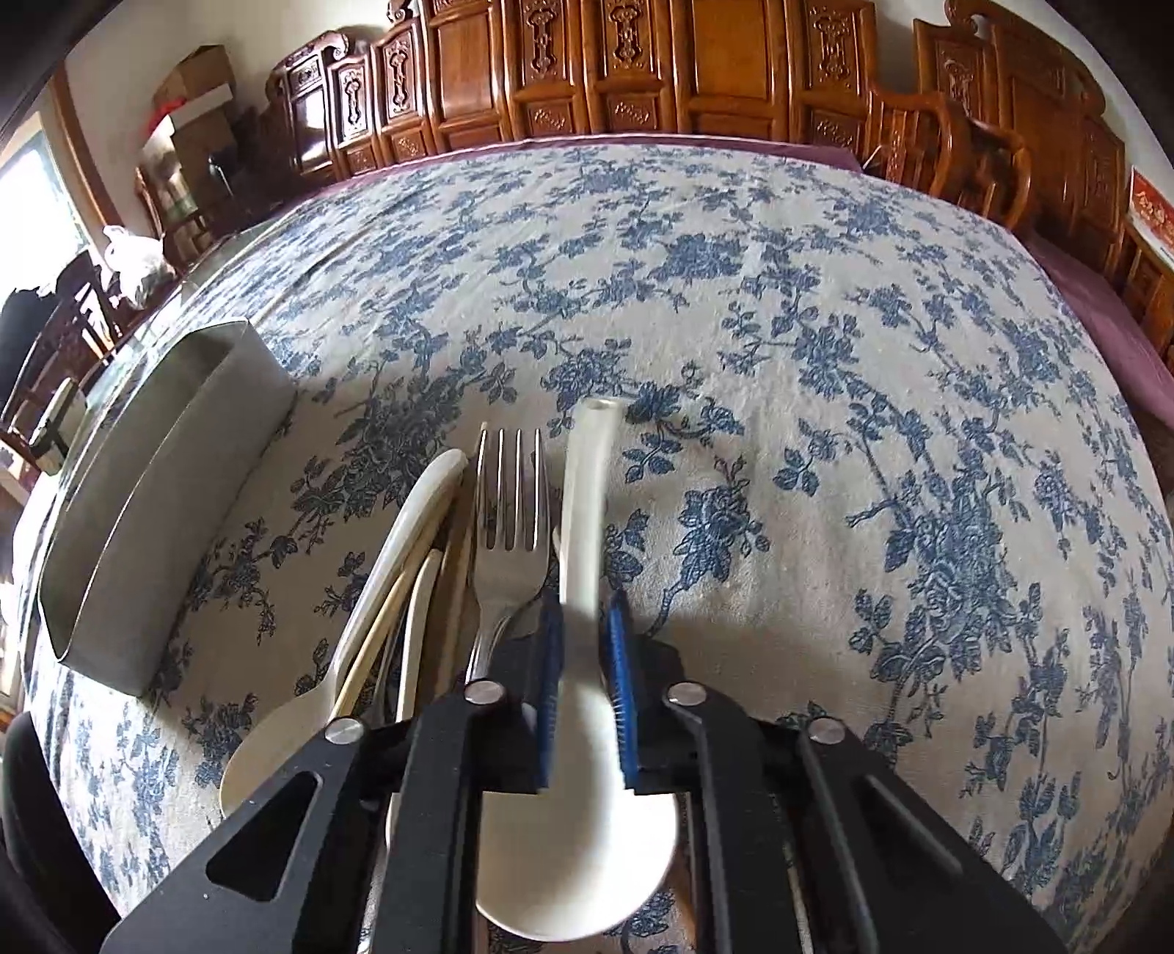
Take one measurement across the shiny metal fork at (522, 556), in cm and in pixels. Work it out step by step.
Physical span ≈ 2.4 cm
Endpoints: (476, 554), (548, 558)
Span in the image = √((548 − 476)² + (558 − 554)²) = 72 px
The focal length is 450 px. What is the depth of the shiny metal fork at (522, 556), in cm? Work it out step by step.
Depth = focal length × physical span / span in the image = 450 × 2.4 / 72 = 15.0 cm
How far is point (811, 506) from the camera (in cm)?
13.9
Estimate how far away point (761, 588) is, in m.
0.13
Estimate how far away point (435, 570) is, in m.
0.14
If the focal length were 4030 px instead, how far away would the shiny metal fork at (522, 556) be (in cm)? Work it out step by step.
Depth = focal length × physical span / span in the image = 4030 × 2.4 / 72 = 134.3 cm
